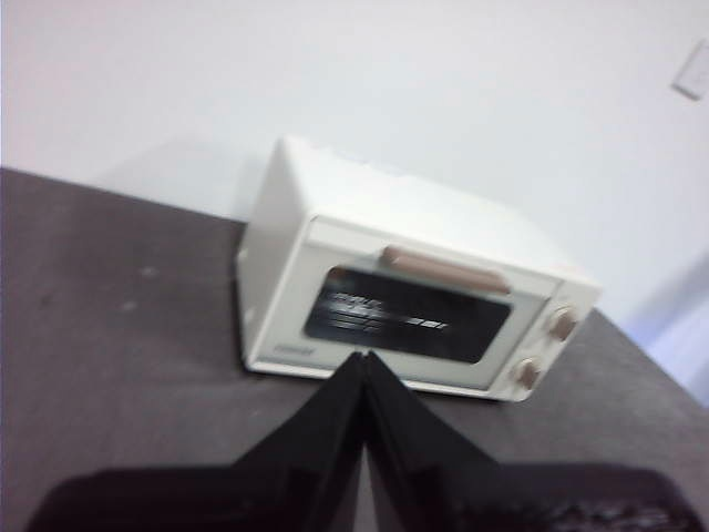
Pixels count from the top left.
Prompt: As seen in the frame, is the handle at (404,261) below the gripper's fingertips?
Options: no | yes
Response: no

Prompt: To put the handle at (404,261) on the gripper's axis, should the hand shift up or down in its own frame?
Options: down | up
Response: down

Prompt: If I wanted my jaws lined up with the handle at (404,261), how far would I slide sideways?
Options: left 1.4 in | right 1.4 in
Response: right 1.4 in

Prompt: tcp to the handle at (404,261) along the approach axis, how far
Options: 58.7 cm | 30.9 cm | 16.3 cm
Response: 30.9 cm

